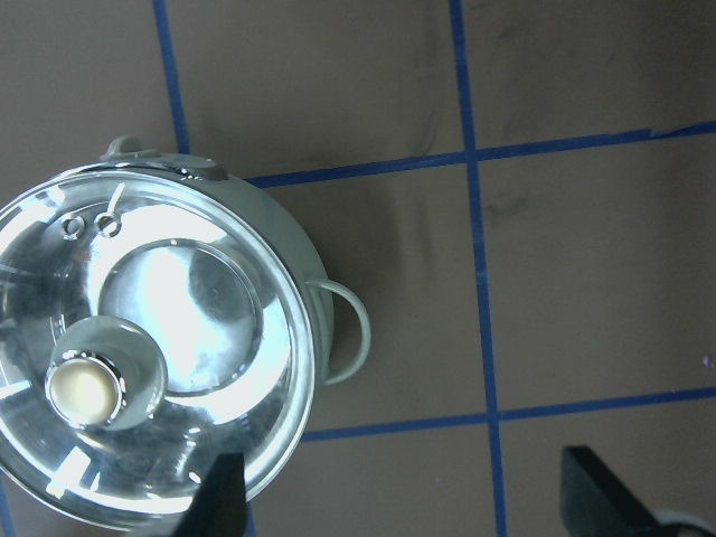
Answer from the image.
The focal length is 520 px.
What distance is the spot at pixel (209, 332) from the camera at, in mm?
420 millimeters or so.
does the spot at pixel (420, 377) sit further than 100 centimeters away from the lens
no
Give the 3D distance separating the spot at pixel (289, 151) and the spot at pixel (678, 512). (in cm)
Roughly 50.0 centimeters in a straight line.
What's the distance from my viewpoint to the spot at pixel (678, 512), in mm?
I'd estimate 494 millimeters.
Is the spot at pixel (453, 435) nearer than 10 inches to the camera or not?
no
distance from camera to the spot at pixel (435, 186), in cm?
I'd estimate 44.5 centimeters.
